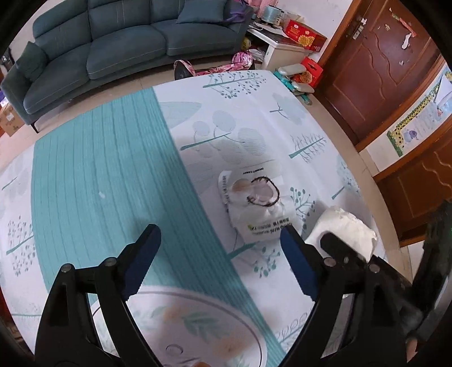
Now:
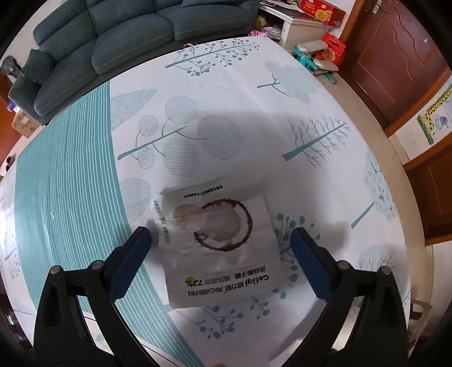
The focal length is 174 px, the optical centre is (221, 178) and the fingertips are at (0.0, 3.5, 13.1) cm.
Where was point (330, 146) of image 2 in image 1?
[314, 151]
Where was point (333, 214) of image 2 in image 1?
[320, 190]
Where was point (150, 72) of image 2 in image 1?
[192, 89]
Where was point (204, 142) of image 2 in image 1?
[243, 144]
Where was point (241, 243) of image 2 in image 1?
[275, 202]
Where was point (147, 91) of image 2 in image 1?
[193, 103]
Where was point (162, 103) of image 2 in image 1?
[208, 114]
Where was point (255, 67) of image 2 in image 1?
[266, 96]
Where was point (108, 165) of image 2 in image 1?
[171, 153]
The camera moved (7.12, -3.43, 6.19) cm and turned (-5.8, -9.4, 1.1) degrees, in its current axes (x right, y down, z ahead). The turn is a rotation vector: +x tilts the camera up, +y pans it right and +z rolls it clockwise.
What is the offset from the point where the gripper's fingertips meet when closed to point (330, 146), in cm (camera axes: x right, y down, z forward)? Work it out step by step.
Same point in image 1: (314, 151)
Lens distortion: too large to triangulate
Estimated depth ≈ 13.4 cm
Right of the camera ≈ 9.8 cm
Down from the camera ≈ -2.8 cm
From the fingertips = (right, down, depth) − fingertips = (9.8, -2.8, 13.4) − (0.0, 3.5, 13.1) = (9.8, -6.3, 0.3) cm
Between the fingers? no
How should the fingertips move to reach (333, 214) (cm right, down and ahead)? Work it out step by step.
Same point in image 1: (320, 190)
Lens distortion: too large to triangulate
Estimated depth ≈ 11.4 cm
Right of the camera ≈ 8.8 cm
Down from the camera ≈ 2.9 cm
From the fingertips = (right, down, depth) − fingertips = (8.8, 2.9, 11.4) − (0.0, 3.5, 13.1) = (8.8, -0.6, -1.7) cm
Between the fingers? no
